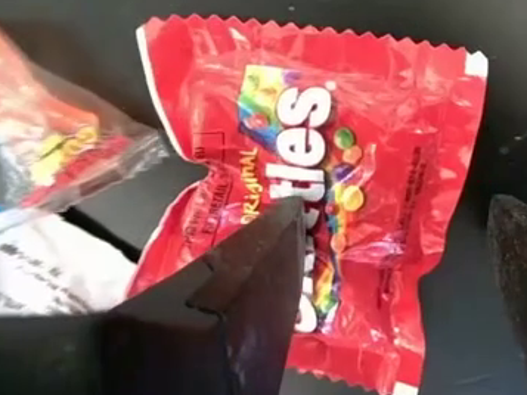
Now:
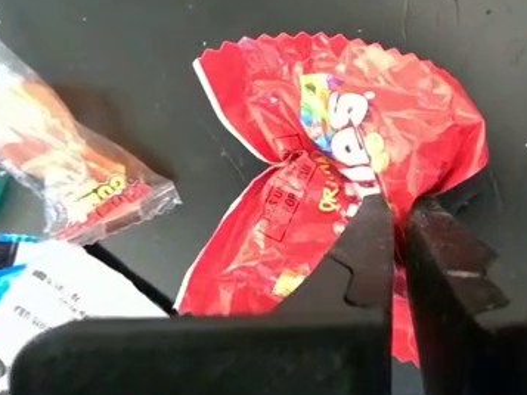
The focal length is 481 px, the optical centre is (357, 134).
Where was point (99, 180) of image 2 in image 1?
[64, 133]
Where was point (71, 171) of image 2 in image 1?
[28, 124]
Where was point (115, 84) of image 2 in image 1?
[74, 14]
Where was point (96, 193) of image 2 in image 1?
[62, 150]
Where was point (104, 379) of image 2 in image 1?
on the gripper
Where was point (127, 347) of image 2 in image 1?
on the gripper
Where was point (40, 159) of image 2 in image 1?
out of view
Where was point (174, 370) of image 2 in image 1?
on the gripper
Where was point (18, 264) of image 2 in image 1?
out of view
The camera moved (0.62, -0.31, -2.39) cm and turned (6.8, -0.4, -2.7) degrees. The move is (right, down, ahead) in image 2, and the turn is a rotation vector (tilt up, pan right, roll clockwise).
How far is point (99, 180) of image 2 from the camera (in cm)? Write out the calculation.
In image 1: (64, 133)
Lens distortion: small
Without the rotation = (64, 133) rotated by (-6.8, 0.4, 2.7) degrees = (66, 176)
Disparity in x = 66 - 99 = -33 px
Pixels from centre = 66 - 357 = -291 px
Depth = (focal length * move right - pixels from centre * move ahead) / disparity = (481 * 0.62 - (-291) * (-2.39)) / (-33) = (298.22 - 695.49) / (-33) = -397.27 / (-33) = 12.0 cm
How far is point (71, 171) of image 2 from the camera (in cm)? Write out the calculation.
In image 1: (28, 124)
Lens distortion: small
Without the rotation = (28, 124) rotated by (-6.8, 0.4, 2.7) degrees = (32, 166)
Disparity in x = 32 - 71 = -39 px
Pixels from centre = 32 - 357 = -325 px
Depth = (focal length * move right - pixels from centre * move ahead) / disparity = (481 * 0.62 - (-325) * (-2.39)) / (-39) = (298.22 - 776.75) / (-39) = -478.53 / (-39) = 12.3 cm
